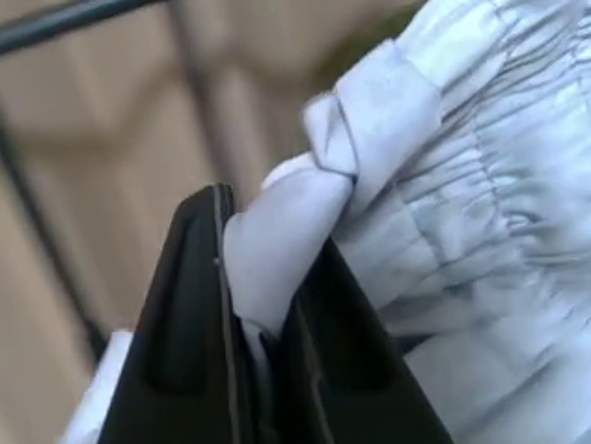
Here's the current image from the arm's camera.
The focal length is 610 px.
closer one? point (54, 375) / point (27, 71)
Format: JSON

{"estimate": "point (27, 71)"}

Work out how far point (131, 265) is from the camera's viewpoint. I need it in inches. Roughly is fine. Format: JSON

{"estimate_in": 31}

I'd like to know the distance between point (68, 193) and point (12, 62). I need it in inches. Roughly is fine. Format: JSON

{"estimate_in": 6}

I'd like the distance from the camera to point (12, 62). I need it in inches. Roughly is fine. Format: JSON

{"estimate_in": 24}

